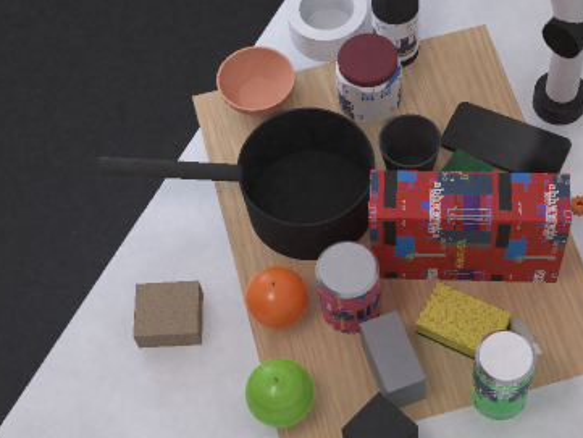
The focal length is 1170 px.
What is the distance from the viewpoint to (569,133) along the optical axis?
1.54 metres

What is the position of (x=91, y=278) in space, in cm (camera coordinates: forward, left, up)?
(221.1, 37.3, -11.2)

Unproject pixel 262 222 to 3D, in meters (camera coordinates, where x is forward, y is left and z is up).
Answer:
(1.437, 0.035, -0.004)

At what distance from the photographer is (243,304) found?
57.63 inches

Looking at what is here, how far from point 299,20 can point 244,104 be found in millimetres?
137

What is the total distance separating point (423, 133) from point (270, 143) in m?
0.20

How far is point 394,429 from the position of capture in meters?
1.30

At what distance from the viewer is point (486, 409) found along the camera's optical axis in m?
1.34

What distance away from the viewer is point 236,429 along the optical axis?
1385 mm

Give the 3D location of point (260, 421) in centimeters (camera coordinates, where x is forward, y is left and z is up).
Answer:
(134.7, 3.5, -23.2)

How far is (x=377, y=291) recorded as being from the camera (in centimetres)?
136.9

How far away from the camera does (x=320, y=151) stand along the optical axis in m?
1.56

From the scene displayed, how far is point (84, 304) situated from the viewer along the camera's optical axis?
148.3 cm

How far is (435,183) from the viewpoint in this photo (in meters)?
1.34
